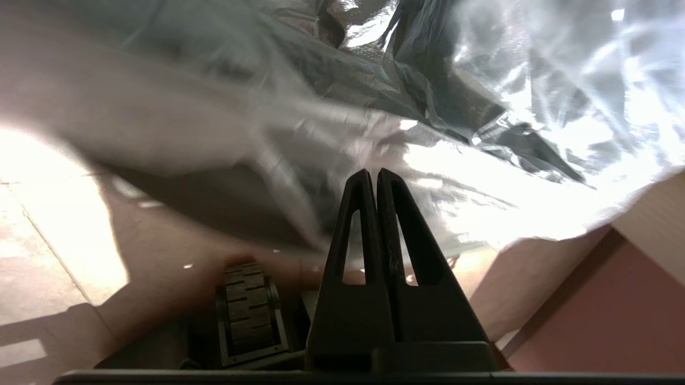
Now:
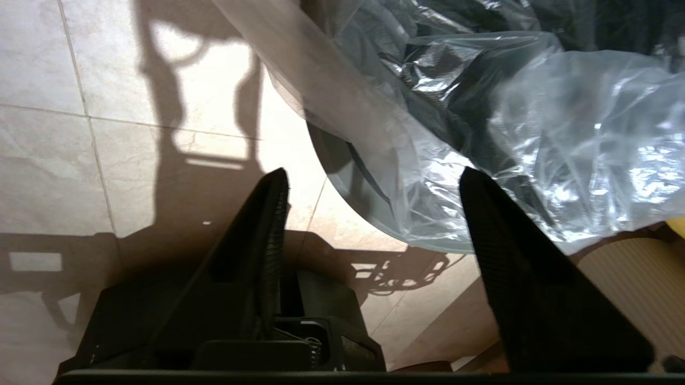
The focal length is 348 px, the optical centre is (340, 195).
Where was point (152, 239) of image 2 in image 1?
[133, 298]
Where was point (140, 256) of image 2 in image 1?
[128, 319]
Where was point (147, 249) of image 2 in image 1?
[132, 310]
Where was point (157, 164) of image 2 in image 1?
[108, 217]
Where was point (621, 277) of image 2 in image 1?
[663, 213]
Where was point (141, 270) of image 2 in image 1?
[134, 333]
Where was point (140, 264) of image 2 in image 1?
[131, 327]
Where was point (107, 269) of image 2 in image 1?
[97, 341]
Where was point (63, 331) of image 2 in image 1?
out of view
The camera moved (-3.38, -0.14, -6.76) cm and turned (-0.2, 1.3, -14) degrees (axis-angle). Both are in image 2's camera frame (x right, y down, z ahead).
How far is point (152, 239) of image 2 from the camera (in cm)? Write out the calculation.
Match in image 1: (133, 298)
Lens distortion: small
Without the rotation = (133, 298) rotated by (0.2, -1.3, 14) degrees = (103, 243)
Shift in x = 103 - 152 = -49 px
Pixels from centre = 103 - 340 = -237 px
Depth = (focal length * move right - pixels from centre * move ahead) / shift = (348 * (-3.38) - (-237) * (-6.76)) / (-49) = (-1176.24 - 1602.12) / (-49) = -2778.36 / (-49) = 56.7 cm
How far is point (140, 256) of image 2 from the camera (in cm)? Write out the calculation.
Match in image 1: (128, 319)
Lens distortion: small
Without the rotation = (128, 319) rotated by (0.2, -1.3, 14) degrees = (93, 263)
Shift in x = 93 - 140 = -47 px
Pixels from centre = 93 - 340 = -247 px
Depth = (focal length * move right - pixels from centre * move ahead) / shift = (348 * (-3.38) - (-247) * (-6.76)) / (-47) = (-1176.24 - 1669.72) / (-47) = -2845.96 / (-47) = 60.6 cm
